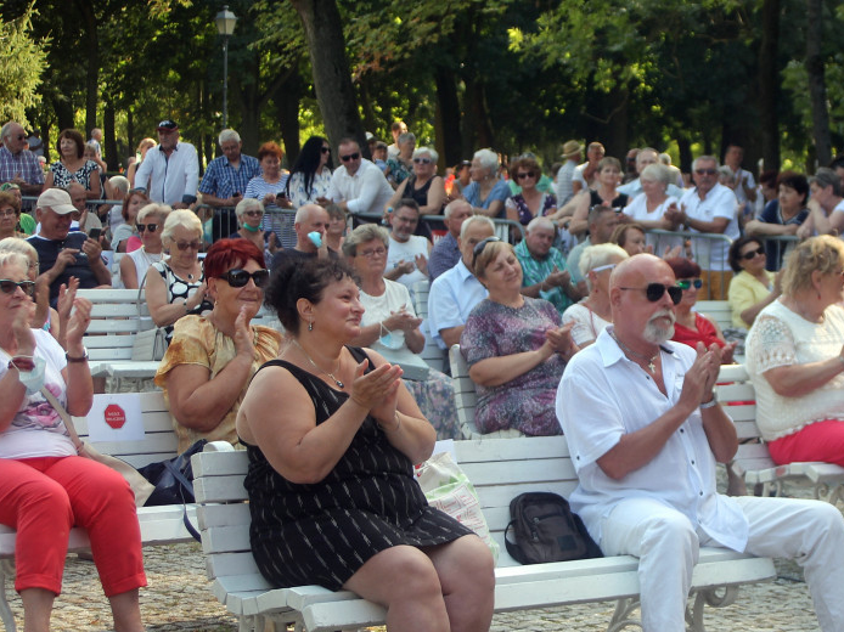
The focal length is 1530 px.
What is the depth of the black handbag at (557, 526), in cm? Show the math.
Opposite edges: (505, 545), (598, 545)
Real span ≈ 33.1 cm
Span in pixels = 598 − 505 = 93 px
Depth = focal length × real span ÷ span in pixels = 1530 × 33.1 ÷ 93 = 544.5 cm
